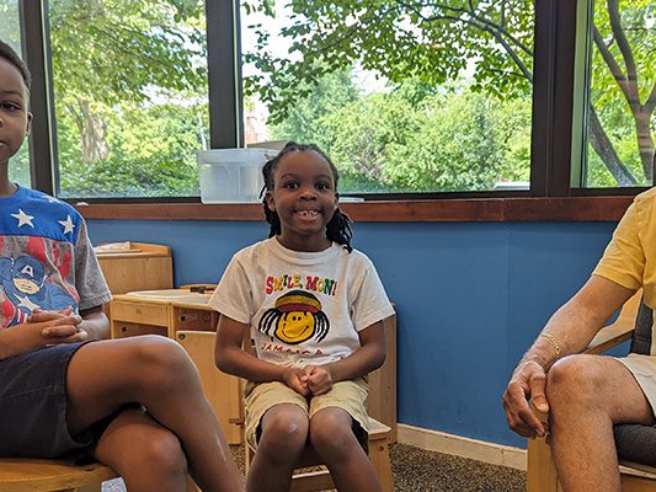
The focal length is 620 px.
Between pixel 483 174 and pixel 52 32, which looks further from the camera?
pixel 52 32

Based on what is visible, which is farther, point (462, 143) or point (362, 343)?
point (462, 143)

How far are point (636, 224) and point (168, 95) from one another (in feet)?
7.54

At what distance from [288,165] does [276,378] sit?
0.47 m

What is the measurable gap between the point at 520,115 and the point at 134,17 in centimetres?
199

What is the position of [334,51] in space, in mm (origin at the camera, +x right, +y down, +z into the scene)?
(26, -748, 2391)

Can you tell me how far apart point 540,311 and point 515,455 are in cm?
44

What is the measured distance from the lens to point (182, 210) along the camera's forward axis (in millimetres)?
2586

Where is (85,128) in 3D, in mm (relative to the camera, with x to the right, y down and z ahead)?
(-1217, -594, 3269)

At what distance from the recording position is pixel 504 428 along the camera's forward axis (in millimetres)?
1804

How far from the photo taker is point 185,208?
2577 millimetres

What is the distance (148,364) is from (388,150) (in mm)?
1473

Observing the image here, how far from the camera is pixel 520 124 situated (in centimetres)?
193

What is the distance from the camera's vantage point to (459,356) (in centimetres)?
187

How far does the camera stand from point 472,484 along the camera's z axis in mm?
1702

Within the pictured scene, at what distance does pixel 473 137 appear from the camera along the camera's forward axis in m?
2.05

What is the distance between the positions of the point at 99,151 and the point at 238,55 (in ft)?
3.34

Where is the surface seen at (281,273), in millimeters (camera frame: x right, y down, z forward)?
(-103, 62, 1405)

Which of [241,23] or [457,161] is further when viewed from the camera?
[241,23]

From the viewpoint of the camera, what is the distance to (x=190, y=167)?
2.87m

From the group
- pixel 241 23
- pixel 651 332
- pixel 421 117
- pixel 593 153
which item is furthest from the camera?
pixel 241 23

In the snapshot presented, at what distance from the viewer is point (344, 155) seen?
2.38m

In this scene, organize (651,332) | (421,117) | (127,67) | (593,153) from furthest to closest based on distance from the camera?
(127,67) → (421,117) → (593,153) → (651,332)
